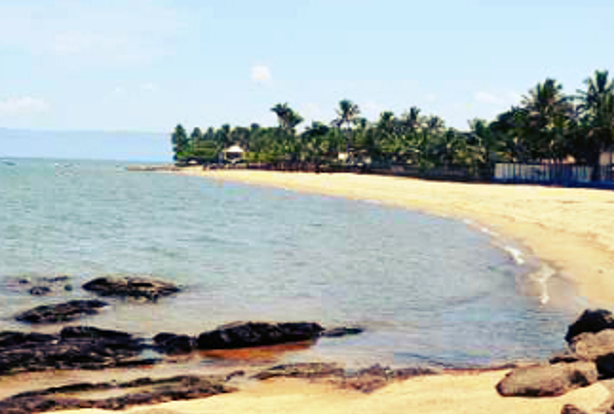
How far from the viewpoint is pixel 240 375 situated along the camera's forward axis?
736 inches

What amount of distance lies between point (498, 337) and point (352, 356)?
4.95 meters

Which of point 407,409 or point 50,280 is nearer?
point 407,409

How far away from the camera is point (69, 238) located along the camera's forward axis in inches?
1917

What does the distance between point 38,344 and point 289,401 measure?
7.93 meters

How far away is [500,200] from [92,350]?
64.7 meters

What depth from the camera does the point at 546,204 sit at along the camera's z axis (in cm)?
7282

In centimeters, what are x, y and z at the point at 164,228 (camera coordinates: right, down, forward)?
(-981, 152, 5553)

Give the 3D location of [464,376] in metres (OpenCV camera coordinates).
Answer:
(3.31, 3.61, 18.09)

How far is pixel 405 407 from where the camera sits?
15.2m

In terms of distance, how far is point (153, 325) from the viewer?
24.6 m

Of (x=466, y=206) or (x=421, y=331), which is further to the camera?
(x=466, y=206)

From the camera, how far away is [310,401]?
16.2 metres

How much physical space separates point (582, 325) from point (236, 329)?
866 centimetres

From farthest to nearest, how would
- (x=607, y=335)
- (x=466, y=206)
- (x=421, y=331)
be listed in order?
(x=466, y=206)
(x=421, y=331)
(x=607, y=335)

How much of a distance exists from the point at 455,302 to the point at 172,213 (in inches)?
1723

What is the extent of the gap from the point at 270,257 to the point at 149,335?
725 inches

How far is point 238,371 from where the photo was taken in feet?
62.8

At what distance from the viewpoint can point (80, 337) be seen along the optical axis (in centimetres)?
2158

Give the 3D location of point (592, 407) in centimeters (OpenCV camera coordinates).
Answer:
(469, 332, 1441)

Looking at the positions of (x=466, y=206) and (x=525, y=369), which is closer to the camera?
(x=525, y=369)

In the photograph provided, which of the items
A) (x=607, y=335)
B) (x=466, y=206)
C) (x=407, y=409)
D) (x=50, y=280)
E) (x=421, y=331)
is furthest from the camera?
(x=466, y=206)

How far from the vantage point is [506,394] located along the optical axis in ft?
51.2
